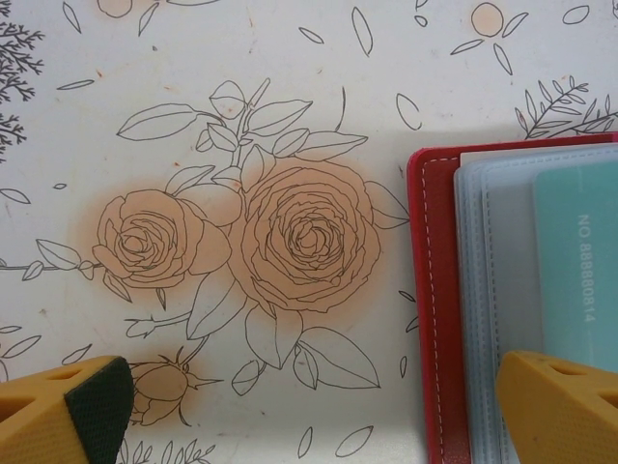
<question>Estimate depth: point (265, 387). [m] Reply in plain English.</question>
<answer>The distance from the camera to point (265, 387) is 0.102 m.</answer>
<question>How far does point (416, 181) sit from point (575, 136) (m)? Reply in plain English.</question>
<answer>Measured point to point, point (575, 136) and point (416, 181) are 0.051 m apart.</answer>
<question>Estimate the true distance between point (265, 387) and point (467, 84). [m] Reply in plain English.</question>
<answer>The distance of point (265, 387) from point (467, 84) is about 0.099 m.</answer>
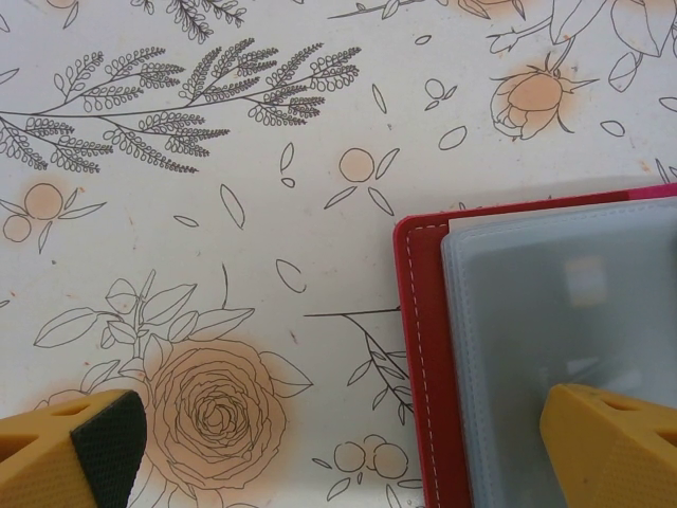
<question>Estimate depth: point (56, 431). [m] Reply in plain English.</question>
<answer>The distance from the camera to point (56, 431) is 0.071 m.</answer>
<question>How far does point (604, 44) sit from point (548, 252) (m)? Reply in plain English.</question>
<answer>Measured point to point, point (548, 252) and point (604, 44) are 0.057 m apart.</answer>
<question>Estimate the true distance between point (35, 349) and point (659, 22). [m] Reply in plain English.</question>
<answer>The distance of point (35, 349) from point (659, 22) is about 0.188 m.</answer>
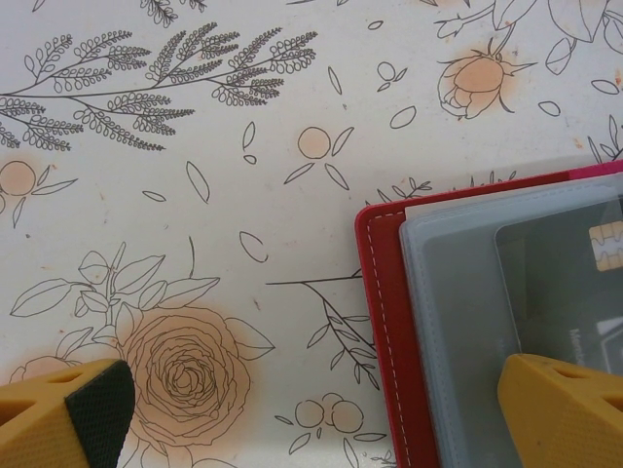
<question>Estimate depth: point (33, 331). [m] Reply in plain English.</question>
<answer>The distance from the camera to point (33, 331) is 0.114 m.</answer>
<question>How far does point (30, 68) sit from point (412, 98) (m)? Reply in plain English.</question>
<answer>Measured point to point, point (412, 98) and point (30, 68) are 0.114 m apart.</answer>
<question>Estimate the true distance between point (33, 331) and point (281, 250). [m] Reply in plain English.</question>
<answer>The distance of point (33, 331) from point (281, 250) is about 0.079 m.</answer>
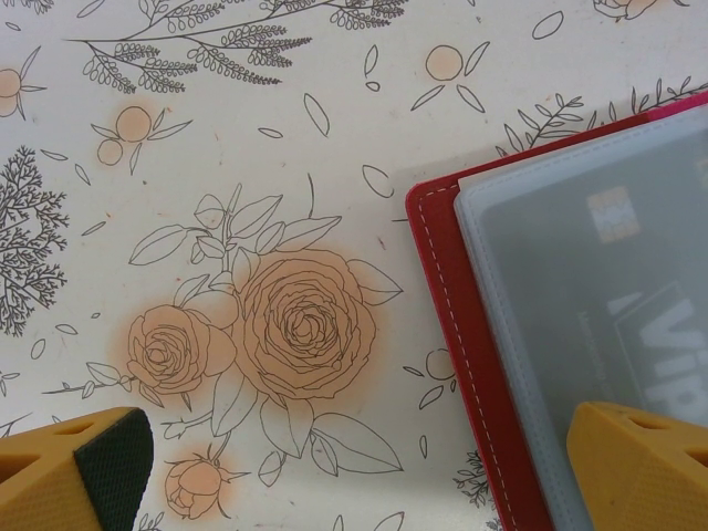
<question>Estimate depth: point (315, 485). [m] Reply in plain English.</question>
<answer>The distance from the camera to point (315, 485) is 0.118 m.</answer>
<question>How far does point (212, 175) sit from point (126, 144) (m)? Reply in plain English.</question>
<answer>Measured point to point, point (126, 144) and point (212, 175) are 0.030 m apart.</answer>
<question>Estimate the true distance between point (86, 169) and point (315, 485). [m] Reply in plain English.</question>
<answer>The distance of point (86, 169) from point (315, 485) is about 0.114 m.</answer>
